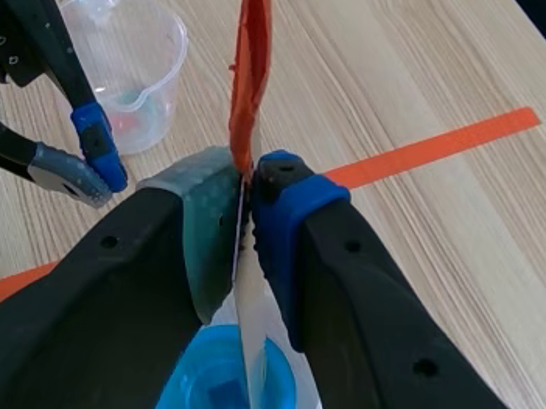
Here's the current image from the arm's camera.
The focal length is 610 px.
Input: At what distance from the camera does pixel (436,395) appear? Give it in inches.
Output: Looks like 2.5 inches.
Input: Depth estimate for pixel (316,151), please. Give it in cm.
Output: It's 46.8 centimeters away.
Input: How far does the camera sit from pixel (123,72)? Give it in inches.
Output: Its depth is about 18.9 inches.
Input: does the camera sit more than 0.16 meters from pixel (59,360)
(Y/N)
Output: N
